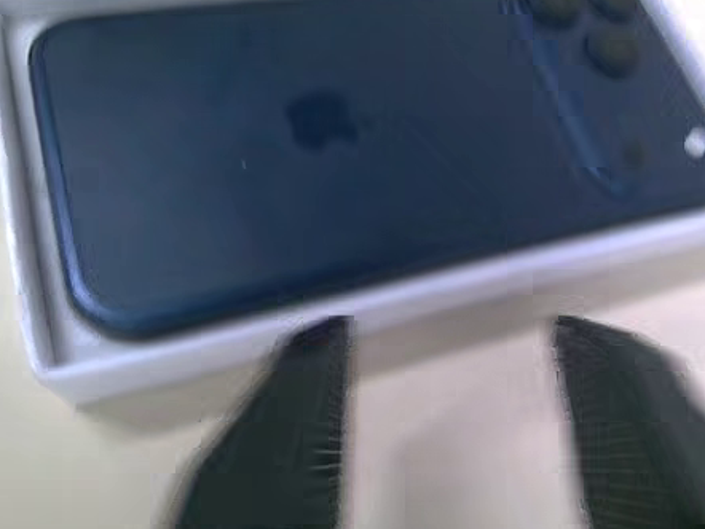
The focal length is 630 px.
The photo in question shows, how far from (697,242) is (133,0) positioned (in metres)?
0.15

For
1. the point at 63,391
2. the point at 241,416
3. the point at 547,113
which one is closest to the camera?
the point at 241,416

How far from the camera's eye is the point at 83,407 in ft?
0.37

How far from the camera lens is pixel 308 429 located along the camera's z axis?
6.8cm

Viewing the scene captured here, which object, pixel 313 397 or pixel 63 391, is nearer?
pixel 313 397

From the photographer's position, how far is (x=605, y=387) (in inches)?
3.01

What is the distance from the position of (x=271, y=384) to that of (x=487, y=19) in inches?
5.03

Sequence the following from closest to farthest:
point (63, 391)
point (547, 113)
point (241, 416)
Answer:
point (241, 416) → point (63, 391) → point (547, 113)

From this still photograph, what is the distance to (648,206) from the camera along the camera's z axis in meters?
0.15

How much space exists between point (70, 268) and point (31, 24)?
0.213ft

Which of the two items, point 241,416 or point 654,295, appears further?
point 654,295

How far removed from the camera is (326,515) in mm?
67

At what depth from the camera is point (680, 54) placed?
17.2 cm

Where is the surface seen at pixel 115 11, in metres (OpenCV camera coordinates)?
(-0.054, -0.057, 0.149)

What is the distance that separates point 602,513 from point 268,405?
0.04 metres

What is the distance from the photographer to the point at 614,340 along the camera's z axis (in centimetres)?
8.0

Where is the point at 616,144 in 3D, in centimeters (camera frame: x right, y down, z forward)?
(6.6, -3.0, 15.3)

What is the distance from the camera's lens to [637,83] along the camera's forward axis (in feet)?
0.53

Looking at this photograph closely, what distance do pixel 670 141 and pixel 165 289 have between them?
127 millimetres

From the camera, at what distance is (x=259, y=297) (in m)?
0.12

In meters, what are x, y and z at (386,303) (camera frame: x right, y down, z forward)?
(0.007, 0.008, 0.120)
